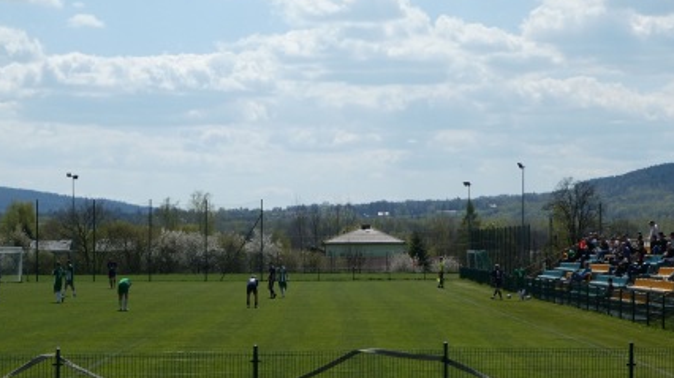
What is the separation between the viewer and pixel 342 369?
2538 centimetres

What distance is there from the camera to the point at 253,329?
39.2 m

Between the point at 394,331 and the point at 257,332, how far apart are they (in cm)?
435

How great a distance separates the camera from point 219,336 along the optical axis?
1441 inches

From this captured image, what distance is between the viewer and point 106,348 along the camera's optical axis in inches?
1271

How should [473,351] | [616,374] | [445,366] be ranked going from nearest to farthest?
[445,366], [616,374], [473,351]

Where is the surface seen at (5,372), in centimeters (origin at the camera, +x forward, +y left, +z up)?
(2594, 710, -393)

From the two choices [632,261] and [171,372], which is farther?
[632,261]

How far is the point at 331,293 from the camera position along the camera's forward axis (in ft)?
219

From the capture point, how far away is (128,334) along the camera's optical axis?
3734 cm

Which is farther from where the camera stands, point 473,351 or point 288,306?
point 288,306

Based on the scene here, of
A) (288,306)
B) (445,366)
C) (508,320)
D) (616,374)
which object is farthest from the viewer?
(288,306)

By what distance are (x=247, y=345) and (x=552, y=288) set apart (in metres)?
28.2

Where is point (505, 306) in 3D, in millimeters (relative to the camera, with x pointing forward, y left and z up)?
(54064, -7560, -5252)

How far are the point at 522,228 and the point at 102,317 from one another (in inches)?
1293

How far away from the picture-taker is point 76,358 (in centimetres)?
2764

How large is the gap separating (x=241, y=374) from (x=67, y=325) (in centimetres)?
1786

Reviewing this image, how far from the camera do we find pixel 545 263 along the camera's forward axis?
240ft

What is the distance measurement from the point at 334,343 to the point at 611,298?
1753 centimetres

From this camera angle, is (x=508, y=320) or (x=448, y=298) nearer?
(x=508, y=320)

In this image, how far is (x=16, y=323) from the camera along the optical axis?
140 ft

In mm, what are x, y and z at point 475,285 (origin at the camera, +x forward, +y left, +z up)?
(78434, -9004, -6276)

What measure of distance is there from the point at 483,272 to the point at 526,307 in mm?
25893
